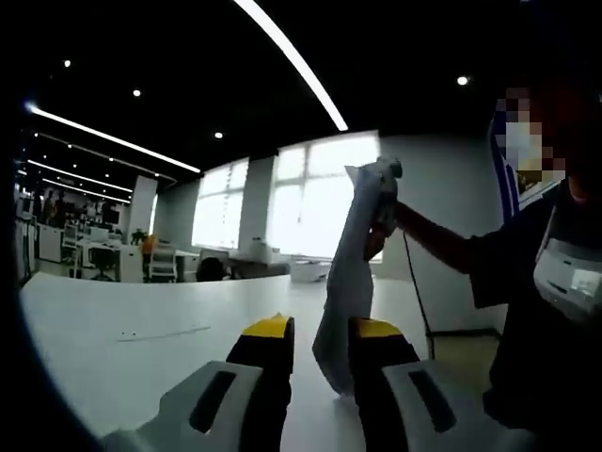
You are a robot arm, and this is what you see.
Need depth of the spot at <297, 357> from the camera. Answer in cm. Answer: About 40.8 centimeters.
